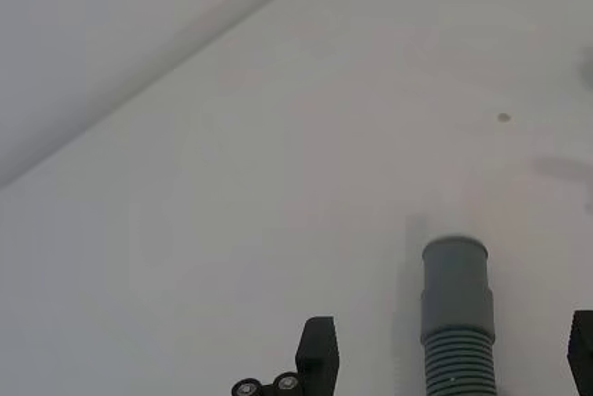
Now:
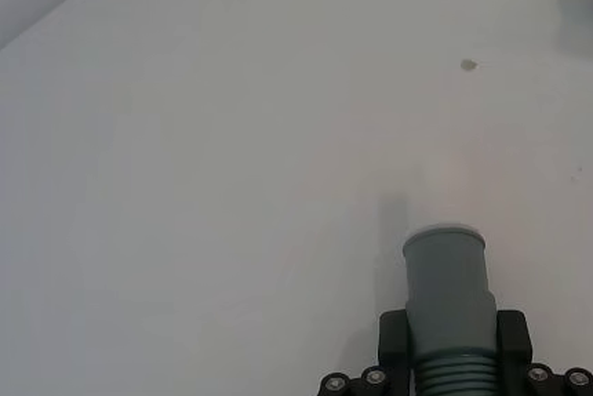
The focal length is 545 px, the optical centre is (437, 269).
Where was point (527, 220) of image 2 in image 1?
[547, 240]
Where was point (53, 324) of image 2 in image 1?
[166, 307]
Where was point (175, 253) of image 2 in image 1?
[263, 256]
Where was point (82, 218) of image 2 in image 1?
[190, 227]
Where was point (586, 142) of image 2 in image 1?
out of view
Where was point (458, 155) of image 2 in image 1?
[492, 188]
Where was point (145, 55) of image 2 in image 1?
[243, 105]
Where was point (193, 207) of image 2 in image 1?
[278, 222]
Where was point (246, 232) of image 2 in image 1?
[320, 242]
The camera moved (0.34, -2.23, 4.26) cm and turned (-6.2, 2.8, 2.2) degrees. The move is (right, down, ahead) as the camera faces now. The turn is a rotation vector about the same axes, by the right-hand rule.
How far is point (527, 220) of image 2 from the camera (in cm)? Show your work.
Same point in image 1: (547, 240)
Lens distortion: small
Corrected for the turn = (547, 240) rotated by (6.2, -2.8, -2.2) degrees = (518, 177)
Parallax in y = 177 - 220 = -43 px
Pixels from centre = 177 - 269 = -92 px
Depth = (focal length * move down - pixels from centre * move ahead) / parallax = (545 * (-2.23) - (-92) * 4.26) / (-43) = (-1215.35 - (-391.92)) / (-43) = -823.43 / (-43) = 19.1 cm
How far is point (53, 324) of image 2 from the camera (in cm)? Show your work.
Same point in image 1: (166, 307)
Lens distortion: small
Corrected for the turn = (166, 307) rotated by (6.2, -2.8, -2.2) degrees = (133, 259)
Parallax in x = 133 - 53 = 80 px
Pixels from centre = 133 - 437 = -304 px
Depth = (focal length * move right - pixels from centre * move ahead) / parallax = (545 * 0.34 - (-304) * 4.26) / 80 = (185.3 - (-1295.04)) / 80 = 1480.34 / 80 = 18.5 cm
